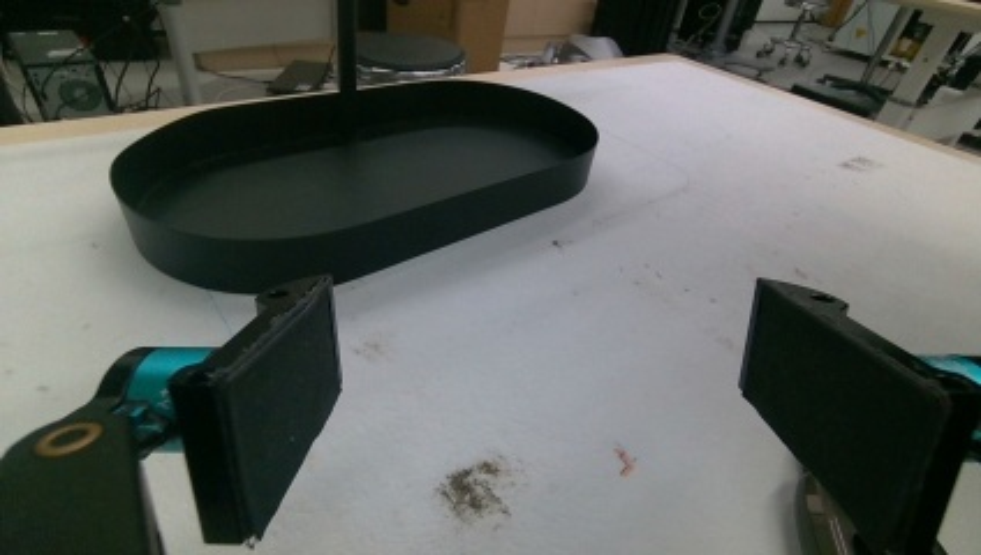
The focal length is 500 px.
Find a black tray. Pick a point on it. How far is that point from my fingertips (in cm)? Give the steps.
Where the fingertips would meet: pixel (533, 311), depth: about 11.4 cm
Black tray: pixel (276, 190), depth: about 29.5 cm
Ahead = object depth - fingertip depth = 29.5 - 11.4 = 18.1 cm
Right of the fingertips: about -13.6 cm
Down from the fingertips: about -5.9 cm
Total distance = sqrt(ahead^2 + right^2 + down^2) = sqrt(18.1^2 + (-13.6)^2 + (-5.9)^2) = 23.4 cm
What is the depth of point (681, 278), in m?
0.276
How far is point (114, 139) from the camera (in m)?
0.325
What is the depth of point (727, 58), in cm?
286.7
